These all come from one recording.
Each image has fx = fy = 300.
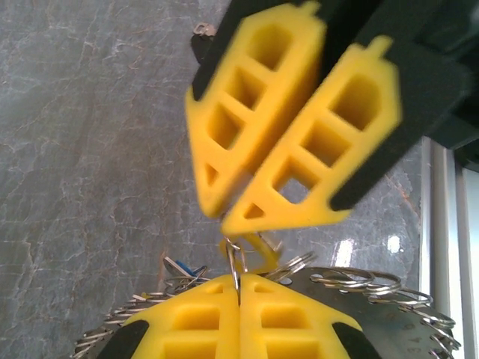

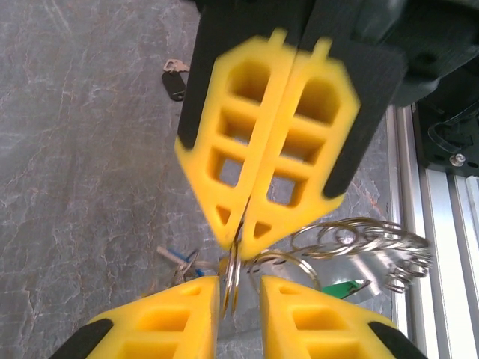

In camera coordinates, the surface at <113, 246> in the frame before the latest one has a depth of 8 in.
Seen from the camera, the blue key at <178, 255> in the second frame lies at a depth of 10 in.
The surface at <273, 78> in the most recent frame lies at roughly 3 in from the camera.
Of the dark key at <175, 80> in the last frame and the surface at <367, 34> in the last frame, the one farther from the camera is the dark key at <175, 80> in the last frame.
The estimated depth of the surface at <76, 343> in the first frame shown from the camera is 7 in.
